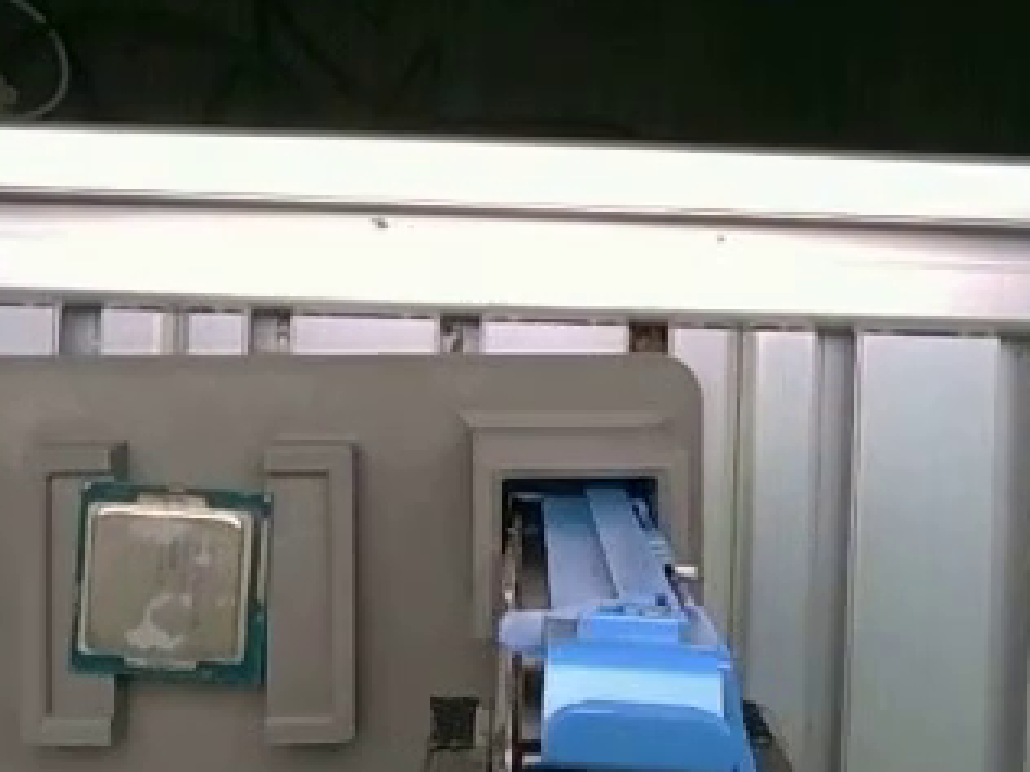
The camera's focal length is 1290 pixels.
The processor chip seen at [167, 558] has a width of 3.5cm.
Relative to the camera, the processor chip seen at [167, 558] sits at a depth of 25.1cm.
